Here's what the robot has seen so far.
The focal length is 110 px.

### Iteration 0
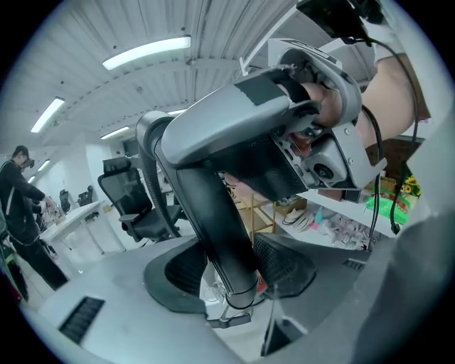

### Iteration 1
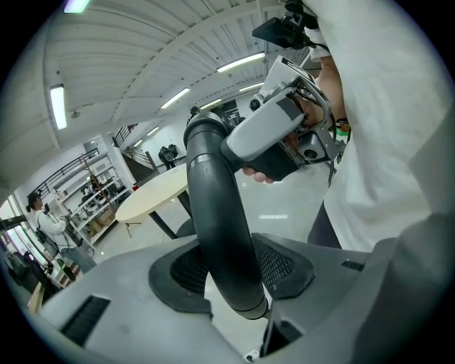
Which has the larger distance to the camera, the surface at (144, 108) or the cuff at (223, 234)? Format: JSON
{"result": "surface at (144, 108)"}
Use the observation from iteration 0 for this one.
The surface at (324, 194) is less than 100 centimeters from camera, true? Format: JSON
{"result": true}
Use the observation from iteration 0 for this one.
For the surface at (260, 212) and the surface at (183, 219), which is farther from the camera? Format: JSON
{"result": "surface at (183, 219)"}
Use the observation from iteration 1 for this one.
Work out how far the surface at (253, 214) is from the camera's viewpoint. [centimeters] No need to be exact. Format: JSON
{"result_cm": 127}
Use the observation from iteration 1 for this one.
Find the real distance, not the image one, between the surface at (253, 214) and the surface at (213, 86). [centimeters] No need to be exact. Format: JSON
{"result_cm": 488}
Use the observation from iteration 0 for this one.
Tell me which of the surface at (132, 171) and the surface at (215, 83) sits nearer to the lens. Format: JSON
{"result": "surface at (132, 171)"}
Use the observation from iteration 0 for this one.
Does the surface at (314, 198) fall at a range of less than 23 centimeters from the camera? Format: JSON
{"result": false}
